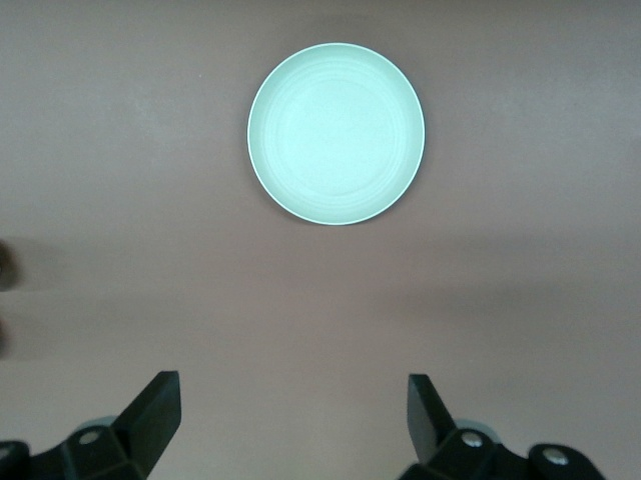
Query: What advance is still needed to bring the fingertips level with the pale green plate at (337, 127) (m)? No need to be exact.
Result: 0.37 m
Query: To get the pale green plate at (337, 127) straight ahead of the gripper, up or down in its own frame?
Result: up
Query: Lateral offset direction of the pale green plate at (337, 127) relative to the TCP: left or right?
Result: right
